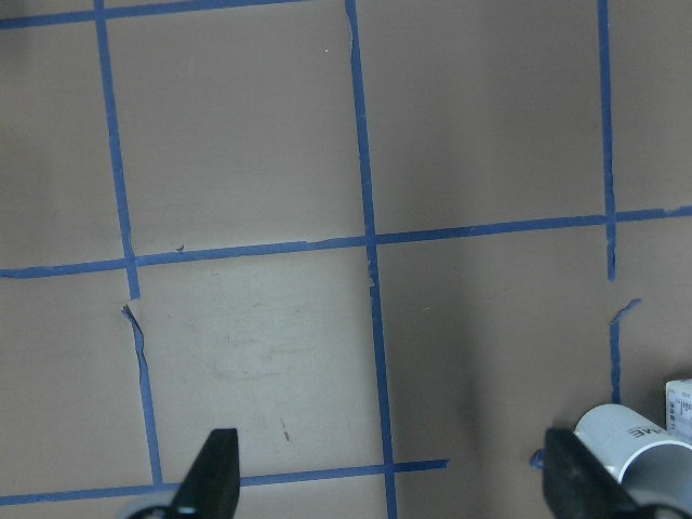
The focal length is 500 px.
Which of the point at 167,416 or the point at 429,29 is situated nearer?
the point at 429,29

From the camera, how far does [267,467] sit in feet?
1.718

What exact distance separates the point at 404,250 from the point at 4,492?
48.9cm

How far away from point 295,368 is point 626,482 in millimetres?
349

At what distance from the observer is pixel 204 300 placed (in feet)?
1.662

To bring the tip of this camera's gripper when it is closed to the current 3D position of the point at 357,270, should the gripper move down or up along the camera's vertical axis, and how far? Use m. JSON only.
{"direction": "up", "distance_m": 0.048}

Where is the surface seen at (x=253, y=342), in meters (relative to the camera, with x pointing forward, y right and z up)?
(0.511, -0.097, -0.082)

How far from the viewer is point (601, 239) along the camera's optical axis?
0.506 metres

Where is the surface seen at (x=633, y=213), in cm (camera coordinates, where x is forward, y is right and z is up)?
(50.4, 28.6, 4.8)

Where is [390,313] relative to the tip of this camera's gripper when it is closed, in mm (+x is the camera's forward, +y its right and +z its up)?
(350, 30, 5)

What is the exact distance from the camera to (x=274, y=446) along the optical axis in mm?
521

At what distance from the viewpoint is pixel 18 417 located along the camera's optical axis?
516 mm

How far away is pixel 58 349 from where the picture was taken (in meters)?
0.510

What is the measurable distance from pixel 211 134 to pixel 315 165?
0.106 m

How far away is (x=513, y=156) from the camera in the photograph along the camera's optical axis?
1.630 ft

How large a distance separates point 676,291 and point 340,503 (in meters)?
0.411

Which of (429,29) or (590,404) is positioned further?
(590,404)

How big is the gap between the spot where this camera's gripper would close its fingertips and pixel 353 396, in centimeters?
36.7

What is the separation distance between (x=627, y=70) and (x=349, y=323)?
371 mm

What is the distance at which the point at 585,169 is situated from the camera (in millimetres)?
499

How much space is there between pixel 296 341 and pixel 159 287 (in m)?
0.148

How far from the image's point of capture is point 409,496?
528 millimetres

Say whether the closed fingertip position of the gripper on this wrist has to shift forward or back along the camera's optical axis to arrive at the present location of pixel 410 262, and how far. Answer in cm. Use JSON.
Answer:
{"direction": "forward", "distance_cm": 34.5}

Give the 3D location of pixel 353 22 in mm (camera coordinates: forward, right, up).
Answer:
(483, 4, 231)
